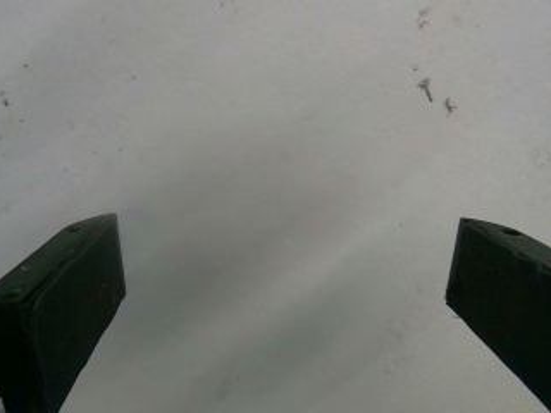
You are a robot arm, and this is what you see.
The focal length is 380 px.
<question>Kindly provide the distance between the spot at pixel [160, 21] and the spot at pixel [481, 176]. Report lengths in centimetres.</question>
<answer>11.6 cm</answer>
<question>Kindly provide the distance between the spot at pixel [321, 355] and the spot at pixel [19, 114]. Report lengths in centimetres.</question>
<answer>12.7 cm</answer>
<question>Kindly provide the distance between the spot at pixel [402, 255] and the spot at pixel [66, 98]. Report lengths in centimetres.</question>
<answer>11.9 cm</answer>
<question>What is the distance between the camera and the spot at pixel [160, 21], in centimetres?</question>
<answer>9.3 cm</answer>
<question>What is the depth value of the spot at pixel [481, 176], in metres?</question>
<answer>0.136 m</answer>
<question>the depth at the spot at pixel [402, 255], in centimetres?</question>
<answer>13.8 cm</answer>
